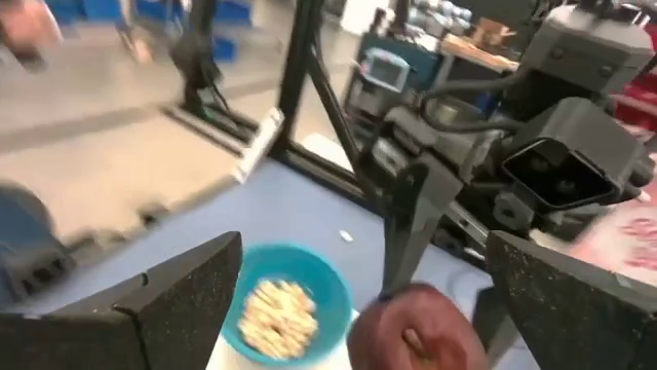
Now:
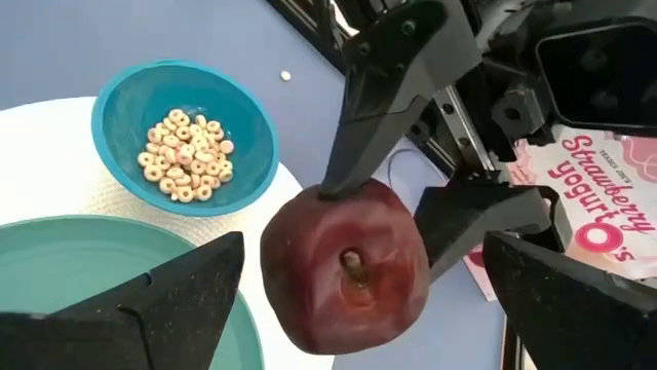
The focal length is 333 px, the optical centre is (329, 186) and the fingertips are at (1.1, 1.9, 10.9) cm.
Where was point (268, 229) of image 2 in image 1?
[349, 333]
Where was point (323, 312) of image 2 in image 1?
out of view
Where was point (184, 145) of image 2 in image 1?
[275, 311]
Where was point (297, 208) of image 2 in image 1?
[367, 311]
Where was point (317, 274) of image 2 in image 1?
[390, 354]
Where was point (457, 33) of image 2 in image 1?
[438, 175]
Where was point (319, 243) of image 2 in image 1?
[385, 328]
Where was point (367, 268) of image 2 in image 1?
[426, 344]
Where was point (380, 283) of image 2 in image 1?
[440, 356]
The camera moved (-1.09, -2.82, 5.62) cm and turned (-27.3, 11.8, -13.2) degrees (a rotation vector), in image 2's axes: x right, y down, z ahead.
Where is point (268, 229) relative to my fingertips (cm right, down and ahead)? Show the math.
Match in image 1: (349, 333)
Lens distortion: small
Without the rotation = (349, 333) rotated by (27.3, -11.8, 13.2) degrees = (266, 160)
Shift in y = 160 - 229 = -69 px
Pixels from centre = 160 - 186 = -26 px
Depth = (focal length * move down - pixels from centre * move ahead) / shift = (333 * (-2.82) - (-26) * 5.62) / (-69) = (-939.06 - (-146.12)) / (-69) = -792.94 / (-69) = 11.5 cm
Right of the camera = (x - centre x) * depth / focal length = (268 - 329) * 11.5 / 333 = -2.1 cm
Down from the camera = (y - centre y) * depth / focal length = (229 - 186) * 11.5 / 333 = 1.5 cm
From the fingertips = (right, down, depth) - fingertips = (-2.1, 1.5, 11.5) - (1.1, 1.9, 10.9) = (-3.2, -0.4, 0.6) cm
Would the fingertips close on that exact spot? maybe
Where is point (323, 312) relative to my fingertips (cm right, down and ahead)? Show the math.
Match in image 1: out of view, so can't triangulate
Depth: about 10.3 cm
Right of the camera = (x - centre x) * depth / focal length = (323 - 329) * 10.3 / 333 = -0.2 cm
Down from the camera = (y - centre y) * depth / focal length = (312 - 186) * 10.3 / 333 = 3.9 cm
From the fingertips = (right, down, depth) - fingertips = (-0.2, 3.9, 10.3) - (1.1, 1.9, 10.9) = (-1.3, 2.0, -0.6) cm
Would the fingertips close on that exact spot? maybe
